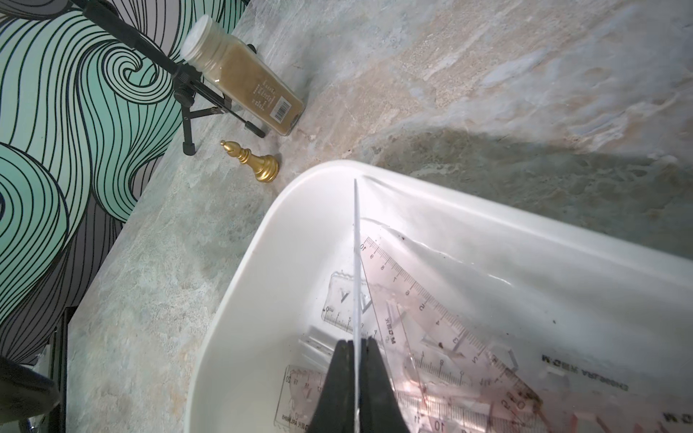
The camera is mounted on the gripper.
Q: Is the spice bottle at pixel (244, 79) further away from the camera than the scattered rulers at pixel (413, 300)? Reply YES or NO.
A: YES
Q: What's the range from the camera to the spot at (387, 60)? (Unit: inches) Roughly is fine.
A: approx. 8 inches
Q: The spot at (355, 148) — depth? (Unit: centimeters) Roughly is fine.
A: approx. 20 centimeters
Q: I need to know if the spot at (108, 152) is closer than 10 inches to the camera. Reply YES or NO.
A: NO
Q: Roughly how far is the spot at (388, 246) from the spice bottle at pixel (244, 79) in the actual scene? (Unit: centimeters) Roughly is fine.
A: approx. 19 centimeters
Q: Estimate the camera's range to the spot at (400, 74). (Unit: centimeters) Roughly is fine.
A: approx. 19 centimeters
